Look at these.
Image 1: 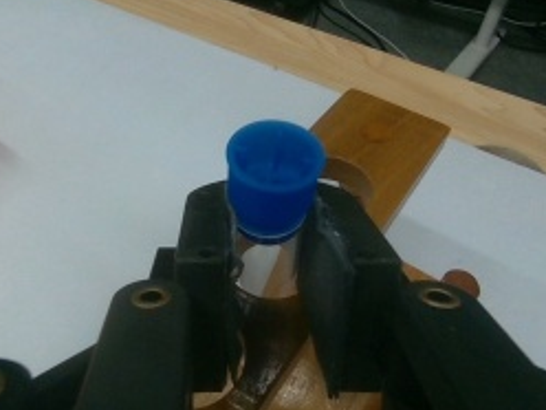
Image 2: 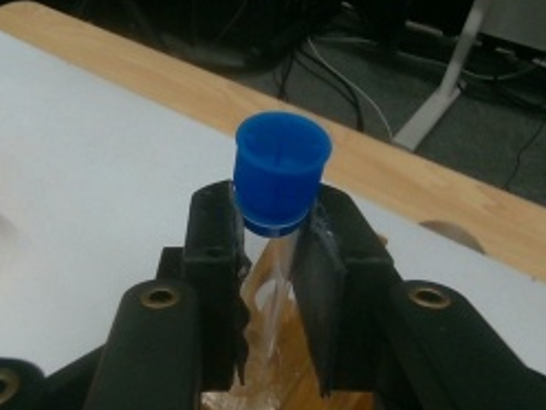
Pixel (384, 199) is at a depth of 0.365 m.
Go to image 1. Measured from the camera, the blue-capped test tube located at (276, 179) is 0.075 m away.
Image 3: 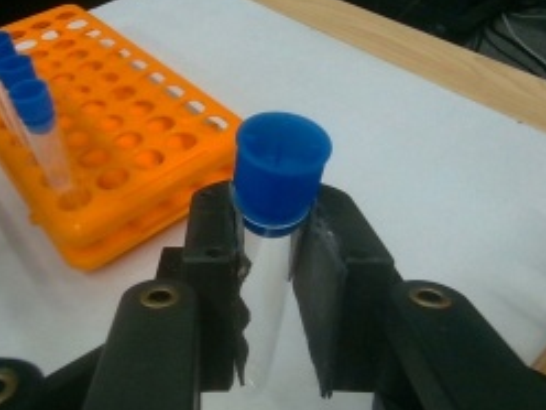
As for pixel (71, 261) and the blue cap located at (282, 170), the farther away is pixel (71, 261).
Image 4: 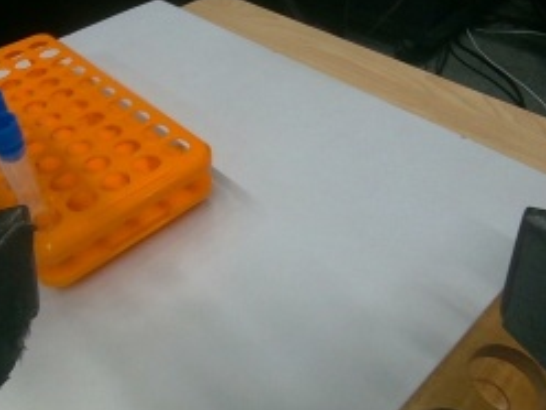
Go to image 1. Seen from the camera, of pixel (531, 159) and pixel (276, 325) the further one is pixel (531, 159).
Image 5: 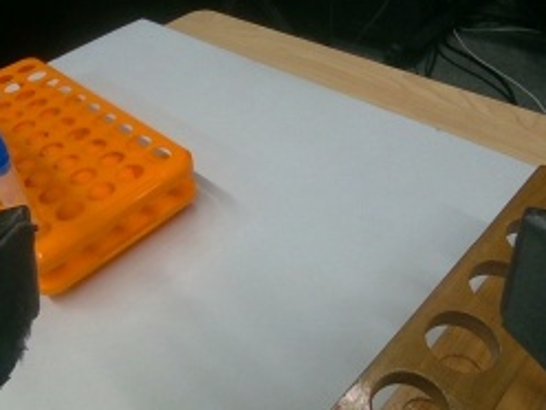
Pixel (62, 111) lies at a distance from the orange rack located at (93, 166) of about 0.083 m.
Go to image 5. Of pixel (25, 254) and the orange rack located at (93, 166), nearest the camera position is pixel (25, 254).
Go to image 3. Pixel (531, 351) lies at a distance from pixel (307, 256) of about 0.194 m.
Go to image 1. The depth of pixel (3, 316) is 0.189 m.
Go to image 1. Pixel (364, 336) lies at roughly 0.077 m from the camera.
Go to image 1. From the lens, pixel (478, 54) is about 1.493 m away.
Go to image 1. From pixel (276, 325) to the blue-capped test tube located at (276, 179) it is 0.034 m.
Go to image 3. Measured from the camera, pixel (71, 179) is 0.222 m away.
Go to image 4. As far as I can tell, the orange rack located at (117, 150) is 0.296 m from the camera.
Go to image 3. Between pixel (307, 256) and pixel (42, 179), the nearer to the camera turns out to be pixel (307, 256).
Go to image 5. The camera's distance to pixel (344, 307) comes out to 0.277 m.
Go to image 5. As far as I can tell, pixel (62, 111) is 0.354 m from the camera.
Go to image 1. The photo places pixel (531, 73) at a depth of 1.508 m.
